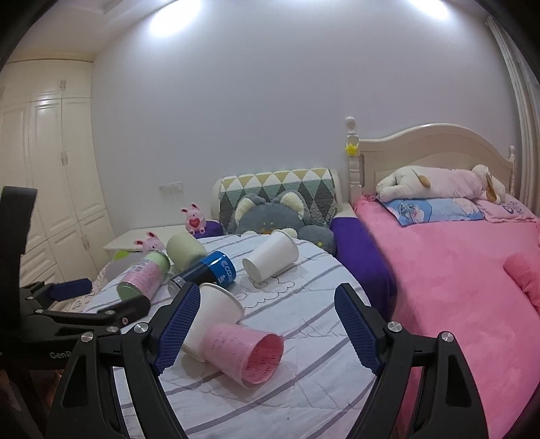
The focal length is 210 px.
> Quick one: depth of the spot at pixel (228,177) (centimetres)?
128.5 centimetres
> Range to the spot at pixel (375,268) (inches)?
22.9 inches
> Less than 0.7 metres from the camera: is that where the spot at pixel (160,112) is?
No
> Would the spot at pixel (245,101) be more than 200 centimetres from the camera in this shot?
No
